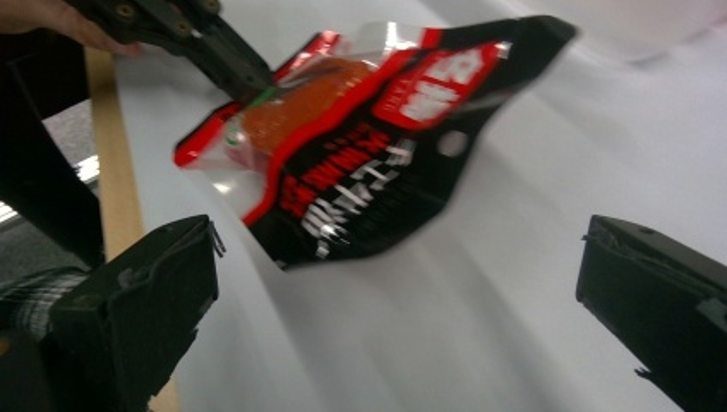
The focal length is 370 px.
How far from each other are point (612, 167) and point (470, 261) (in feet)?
0.238

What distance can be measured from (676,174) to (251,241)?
0.177m

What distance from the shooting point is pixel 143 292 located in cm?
6.2

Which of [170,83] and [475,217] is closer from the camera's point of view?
[475,217]

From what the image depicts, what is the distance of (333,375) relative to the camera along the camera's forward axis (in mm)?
133

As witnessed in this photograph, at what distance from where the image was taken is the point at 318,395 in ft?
0.428

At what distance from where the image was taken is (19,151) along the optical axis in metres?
0.320

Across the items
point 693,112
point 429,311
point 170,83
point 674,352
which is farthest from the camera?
point 170,83

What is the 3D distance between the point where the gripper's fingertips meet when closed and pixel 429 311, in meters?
0.044

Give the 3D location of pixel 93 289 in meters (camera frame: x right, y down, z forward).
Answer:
(-0.042, 0.013, 0.058)

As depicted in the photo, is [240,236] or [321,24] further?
[321,24]

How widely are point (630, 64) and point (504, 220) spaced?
10.5 centimetres

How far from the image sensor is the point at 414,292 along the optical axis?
0.142m

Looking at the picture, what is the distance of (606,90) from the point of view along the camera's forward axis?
0.172 m

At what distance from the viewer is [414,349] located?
13.2 cm

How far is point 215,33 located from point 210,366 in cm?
15.0

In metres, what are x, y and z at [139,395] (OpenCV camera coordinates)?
(-0.036, 0.031, 0.060)

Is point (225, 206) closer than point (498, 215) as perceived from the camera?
No

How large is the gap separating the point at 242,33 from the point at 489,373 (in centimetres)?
23.6

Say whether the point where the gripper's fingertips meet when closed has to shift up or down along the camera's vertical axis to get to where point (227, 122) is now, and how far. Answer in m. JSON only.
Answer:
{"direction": "up", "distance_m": 0.048}

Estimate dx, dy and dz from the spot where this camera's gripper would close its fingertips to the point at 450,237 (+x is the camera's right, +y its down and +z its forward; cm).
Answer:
(2.6, 0.6, 3.8)

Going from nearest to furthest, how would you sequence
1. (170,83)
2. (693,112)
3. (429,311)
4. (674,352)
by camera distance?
(674,352) < (429,311) < (693,112) < (170,83)

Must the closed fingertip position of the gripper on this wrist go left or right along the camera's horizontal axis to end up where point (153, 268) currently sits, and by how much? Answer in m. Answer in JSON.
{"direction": "left", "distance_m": 0.045}

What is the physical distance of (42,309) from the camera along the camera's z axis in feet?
0.785

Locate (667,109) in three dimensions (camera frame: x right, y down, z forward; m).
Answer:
(0.134, -0.042, 0.162)

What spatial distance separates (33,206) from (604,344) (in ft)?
1.540

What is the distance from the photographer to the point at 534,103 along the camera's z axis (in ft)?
0.575
